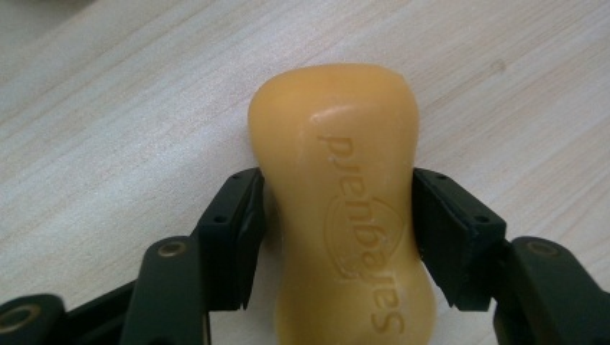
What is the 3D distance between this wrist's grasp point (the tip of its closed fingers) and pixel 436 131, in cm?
4.6

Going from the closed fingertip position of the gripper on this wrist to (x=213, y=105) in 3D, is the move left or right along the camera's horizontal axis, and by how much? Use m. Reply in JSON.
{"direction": "left", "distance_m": 0.040}

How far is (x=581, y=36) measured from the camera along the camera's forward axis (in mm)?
125

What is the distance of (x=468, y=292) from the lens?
7.1cm

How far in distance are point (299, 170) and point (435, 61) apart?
7.6 cm

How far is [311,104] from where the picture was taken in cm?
7.4

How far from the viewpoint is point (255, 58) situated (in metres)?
0.10

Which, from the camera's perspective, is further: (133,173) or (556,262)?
(133,173)

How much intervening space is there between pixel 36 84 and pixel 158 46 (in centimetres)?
3.8

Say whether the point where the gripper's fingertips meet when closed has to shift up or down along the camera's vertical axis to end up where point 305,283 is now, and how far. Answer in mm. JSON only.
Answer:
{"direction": "down", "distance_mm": 21}

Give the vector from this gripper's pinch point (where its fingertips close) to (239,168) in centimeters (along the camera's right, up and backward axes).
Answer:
(-3.2, 0.9, 0.7)

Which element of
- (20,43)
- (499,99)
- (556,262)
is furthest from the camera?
(499,99)

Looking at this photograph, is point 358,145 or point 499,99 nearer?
point 358,145

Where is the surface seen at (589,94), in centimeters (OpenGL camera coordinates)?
(11.6, 3.2, -12.7)

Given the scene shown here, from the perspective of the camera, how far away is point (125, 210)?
10.2 cm

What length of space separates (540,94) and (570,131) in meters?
0.02

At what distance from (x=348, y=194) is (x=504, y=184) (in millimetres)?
83

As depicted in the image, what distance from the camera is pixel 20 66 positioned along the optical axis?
0.10 metres

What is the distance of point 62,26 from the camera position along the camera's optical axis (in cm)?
9.6

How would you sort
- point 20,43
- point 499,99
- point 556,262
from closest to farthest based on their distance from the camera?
point 556,262 < point 20,43 < point 499,99

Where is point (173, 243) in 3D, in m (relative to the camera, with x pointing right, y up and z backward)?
(-0.028, -0.015, -0.066)

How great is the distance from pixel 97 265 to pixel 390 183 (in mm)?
96

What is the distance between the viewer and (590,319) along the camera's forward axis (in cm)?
4.9

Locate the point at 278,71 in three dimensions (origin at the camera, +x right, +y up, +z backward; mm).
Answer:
(-9, 35, -107)

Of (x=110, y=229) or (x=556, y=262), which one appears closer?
(x=556, y=262)

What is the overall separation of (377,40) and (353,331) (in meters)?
0.10

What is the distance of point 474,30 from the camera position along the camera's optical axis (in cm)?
11.8
